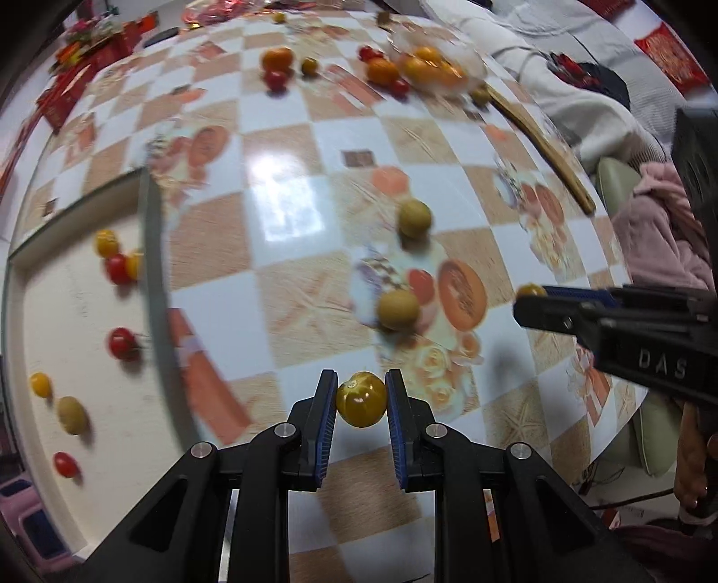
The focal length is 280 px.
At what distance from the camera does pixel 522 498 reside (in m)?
0.046

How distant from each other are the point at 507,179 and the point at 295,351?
9.96 inches

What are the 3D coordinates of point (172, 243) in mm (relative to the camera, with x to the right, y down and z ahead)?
(-136, -45, 162)

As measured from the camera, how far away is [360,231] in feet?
0.617

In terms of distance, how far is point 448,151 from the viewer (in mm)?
223

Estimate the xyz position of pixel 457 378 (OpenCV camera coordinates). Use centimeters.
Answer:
(6.6, 5.0, 17.8)

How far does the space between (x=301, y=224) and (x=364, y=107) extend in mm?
148

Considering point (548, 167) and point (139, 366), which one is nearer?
point (139, 366)

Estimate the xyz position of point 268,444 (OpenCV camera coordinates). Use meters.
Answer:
(-0.027, 0.040, 0.071)

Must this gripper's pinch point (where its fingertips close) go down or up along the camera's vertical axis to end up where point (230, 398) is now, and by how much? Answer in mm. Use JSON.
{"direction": "down", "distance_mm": 22}

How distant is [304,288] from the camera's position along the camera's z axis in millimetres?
173

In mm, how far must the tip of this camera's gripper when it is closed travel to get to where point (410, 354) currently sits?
56

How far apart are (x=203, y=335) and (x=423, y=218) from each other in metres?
0.162

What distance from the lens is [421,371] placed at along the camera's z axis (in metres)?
0.175

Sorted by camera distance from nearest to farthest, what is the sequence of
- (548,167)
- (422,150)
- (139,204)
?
1. (139,204)
2. (422,150)
3. (548,167)

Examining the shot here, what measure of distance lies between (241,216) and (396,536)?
253 mm

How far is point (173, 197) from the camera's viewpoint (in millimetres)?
169

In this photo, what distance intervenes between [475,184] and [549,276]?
110 millimetres

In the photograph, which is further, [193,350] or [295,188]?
[295,188]

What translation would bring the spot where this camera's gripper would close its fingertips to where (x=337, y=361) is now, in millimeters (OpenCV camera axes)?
(-15, -1, 37)

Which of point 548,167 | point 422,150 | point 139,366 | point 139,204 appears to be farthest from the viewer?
point 548,167

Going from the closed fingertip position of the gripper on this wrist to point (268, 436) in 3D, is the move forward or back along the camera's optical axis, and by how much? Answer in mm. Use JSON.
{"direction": "back", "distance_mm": 56}

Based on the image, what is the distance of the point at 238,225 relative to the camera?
0.570 ft

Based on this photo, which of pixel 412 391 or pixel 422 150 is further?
pixel 422 150

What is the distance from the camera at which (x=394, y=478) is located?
15.6 cm

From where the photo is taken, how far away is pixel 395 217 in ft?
0.642

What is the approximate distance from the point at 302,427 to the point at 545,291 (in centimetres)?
15.1
